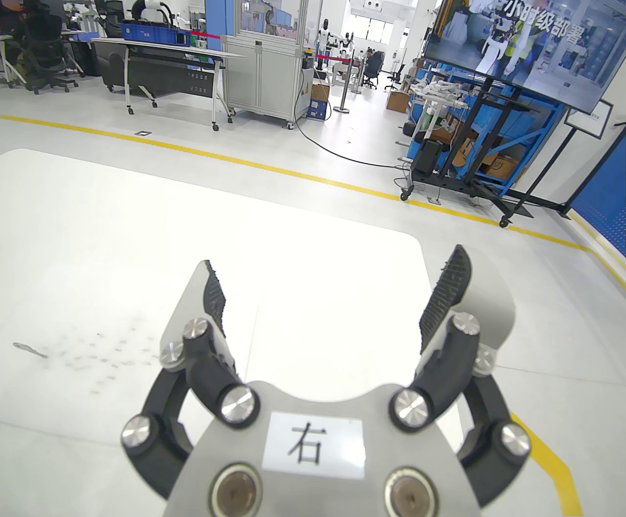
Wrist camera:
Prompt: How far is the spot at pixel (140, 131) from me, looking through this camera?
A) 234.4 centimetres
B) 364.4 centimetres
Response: A

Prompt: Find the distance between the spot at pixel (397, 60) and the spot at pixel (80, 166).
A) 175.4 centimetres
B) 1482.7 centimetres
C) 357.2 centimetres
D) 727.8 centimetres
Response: D

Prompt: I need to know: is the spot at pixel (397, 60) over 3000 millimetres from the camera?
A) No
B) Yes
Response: B

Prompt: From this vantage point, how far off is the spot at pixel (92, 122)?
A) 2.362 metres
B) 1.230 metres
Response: A

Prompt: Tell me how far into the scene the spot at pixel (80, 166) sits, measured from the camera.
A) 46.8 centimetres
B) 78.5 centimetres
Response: A

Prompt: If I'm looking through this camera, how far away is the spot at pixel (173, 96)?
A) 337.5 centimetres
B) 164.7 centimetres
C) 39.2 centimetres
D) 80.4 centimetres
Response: A

